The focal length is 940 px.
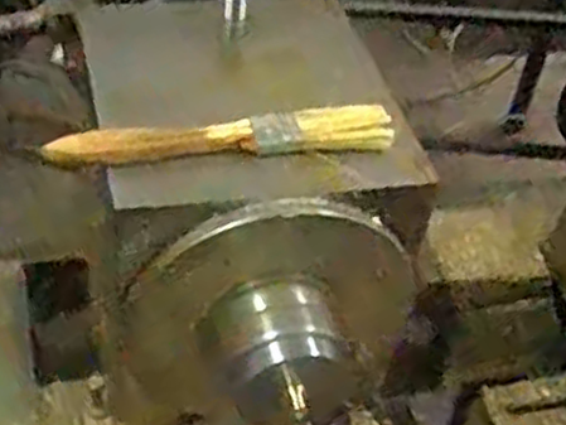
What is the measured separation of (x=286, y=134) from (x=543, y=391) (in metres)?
0.319

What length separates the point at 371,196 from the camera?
439mm

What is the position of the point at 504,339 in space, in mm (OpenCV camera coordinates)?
(169, 97, 721)

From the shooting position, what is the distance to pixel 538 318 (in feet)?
2.345

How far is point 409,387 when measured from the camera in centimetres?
73.6

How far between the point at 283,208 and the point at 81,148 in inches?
3.71

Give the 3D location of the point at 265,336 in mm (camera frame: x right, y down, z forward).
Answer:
(-8, 56, 429)

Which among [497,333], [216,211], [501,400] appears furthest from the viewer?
[497,333]

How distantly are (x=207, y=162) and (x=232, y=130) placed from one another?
0.063 feet

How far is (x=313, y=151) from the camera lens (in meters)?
0.448

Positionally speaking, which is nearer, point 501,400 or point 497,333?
point 501,400

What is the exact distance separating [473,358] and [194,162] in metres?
0.373

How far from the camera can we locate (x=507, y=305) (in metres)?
0.720

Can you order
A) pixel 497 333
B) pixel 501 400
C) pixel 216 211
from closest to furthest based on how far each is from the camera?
pixel 216 211
pixel 501 400
pixel 497 333

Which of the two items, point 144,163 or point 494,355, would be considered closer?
point 144,163

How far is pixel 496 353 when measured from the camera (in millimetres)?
724

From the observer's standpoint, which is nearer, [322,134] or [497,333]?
[322,134]

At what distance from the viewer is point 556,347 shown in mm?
714

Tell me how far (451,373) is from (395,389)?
0.045 meters

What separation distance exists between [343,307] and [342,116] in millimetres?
242

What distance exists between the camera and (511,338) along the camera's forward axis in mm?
720

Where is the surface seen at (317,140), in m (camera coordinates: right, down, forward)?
(0.016, -0.034, 0.448)

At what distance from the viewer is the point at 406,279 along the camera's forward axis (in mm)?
666
